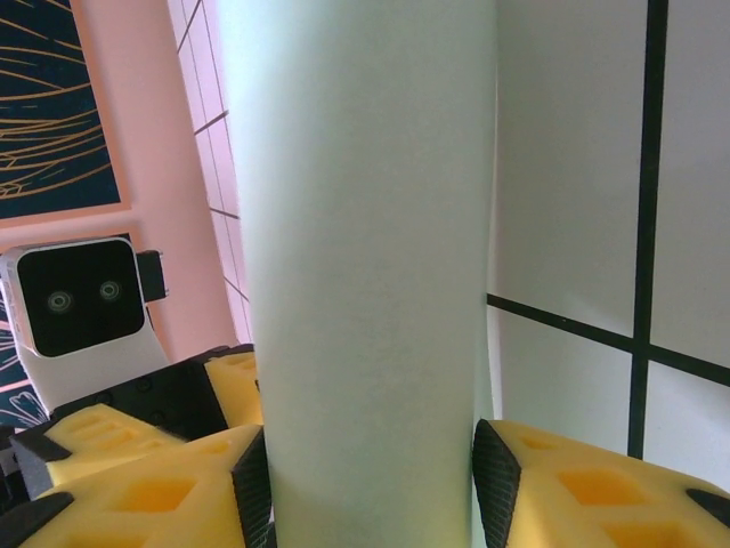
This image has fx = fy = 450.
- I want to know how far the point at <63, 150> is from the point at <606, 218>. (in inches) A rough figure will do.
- The direct distance between the point at <63, 150> and the point at <606, 218> works out to 26 in.
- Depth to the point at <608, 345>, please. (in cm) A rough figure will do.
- Seen from the camera, the point at <608, 345> lies at a depth of 11 cm.
